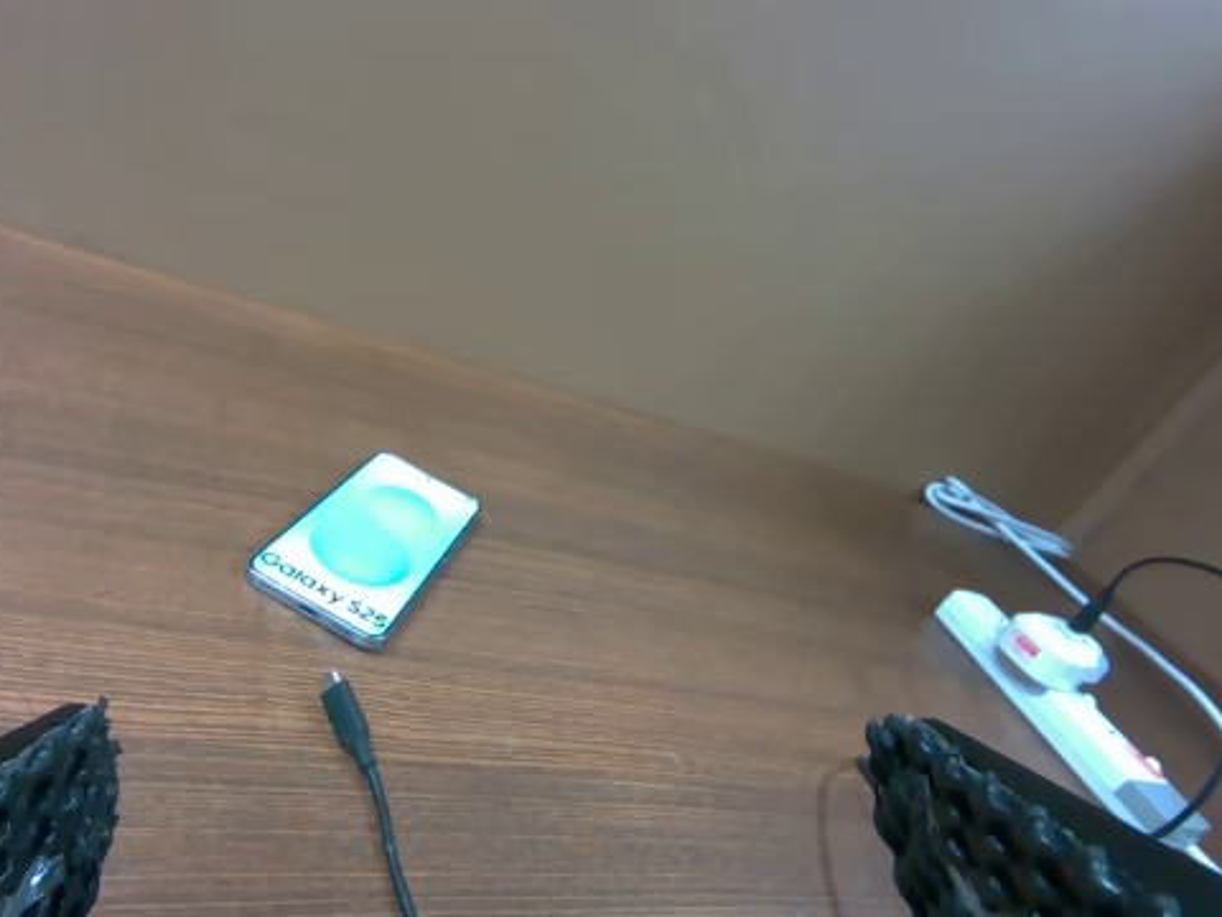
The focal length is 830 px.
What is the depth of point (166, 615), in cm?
32.3
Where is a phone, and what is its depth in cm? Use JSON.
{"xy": [350, 564], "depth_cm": 38.5}
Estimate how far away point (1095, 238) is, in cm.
75.8
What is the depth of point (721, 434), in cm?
77.8
